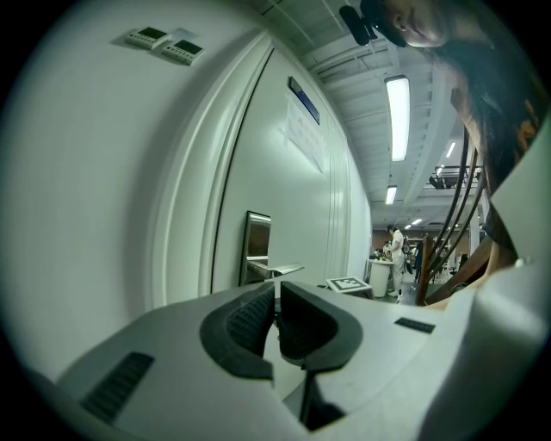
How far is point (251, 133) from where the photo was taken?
0.29 meters

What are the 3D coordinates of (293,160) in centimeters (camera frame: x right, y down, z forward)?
(5.7, -20.2, 42.0)

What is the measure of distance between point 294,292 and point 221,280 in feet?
0.67

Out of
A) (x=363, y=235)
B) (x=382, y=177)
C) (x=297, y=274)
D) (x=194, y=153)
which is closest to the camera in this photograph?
(x=194, y=153)

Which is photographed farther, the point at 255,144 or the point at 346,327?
the point at 255,144

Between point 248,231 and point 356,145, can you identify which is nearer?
point 248,231

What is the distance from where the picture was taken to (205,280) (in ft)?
0.69

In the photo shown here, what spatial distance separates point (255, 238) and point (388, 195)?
10.813 ft

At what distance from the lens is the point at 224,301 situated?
0.224 feet

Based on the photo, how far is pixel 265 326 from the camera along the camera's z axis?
88mm

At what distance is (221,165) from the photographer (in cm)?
23.6

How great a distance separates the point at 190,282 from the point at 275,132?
435 mm

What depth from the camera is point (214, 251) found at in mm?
230

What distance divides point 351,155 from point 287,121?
1.41 m

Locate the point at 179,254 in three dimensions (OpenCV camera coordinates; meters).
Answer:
(-0.147, 0.053, 0.168)

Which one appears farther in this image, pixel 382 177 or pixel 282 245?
pixel 382 177

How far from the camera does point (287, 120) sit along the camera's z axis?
15.92 inches

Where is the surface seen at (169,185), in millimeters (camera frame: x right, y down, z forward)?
(-152, -48, 151)

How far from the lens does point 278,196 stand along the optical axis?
0.36 m

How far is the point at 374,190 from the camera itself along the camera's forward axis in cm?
283.7

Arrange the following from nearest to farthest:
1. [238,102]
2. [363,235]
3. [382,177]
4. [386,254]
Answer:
1. [238,102]
2. [363,235]
3. [382,177]
4. [386,254]

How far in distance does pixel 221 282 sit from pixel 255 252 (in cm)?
9.6

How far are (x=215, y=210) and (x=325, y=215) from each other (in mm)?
530
